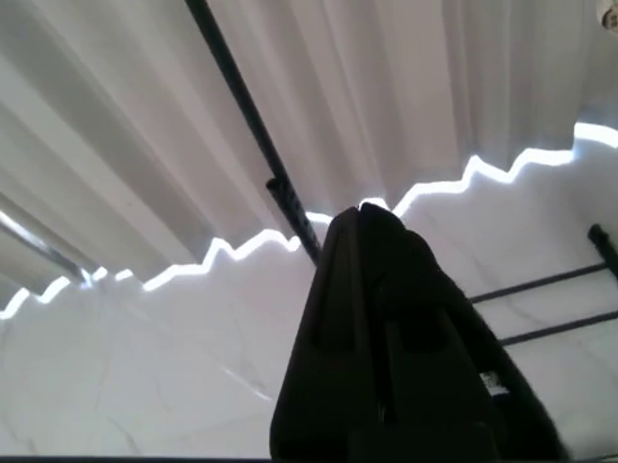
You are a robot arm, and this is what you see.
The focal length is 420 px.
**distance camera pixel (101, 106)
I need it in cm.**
123.8 centimeters.

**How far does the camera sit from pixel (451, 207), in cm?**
141.4 centimeters.

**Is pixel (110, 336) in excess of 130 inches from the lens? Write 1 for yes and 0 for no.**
0

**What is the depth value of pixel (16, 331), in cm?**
170.9 centimeters.

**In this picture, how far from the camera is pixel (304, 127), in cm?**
141.4 centimeters.

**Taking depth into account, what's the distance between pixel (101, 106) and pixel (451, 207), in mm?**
1143 millimeters.

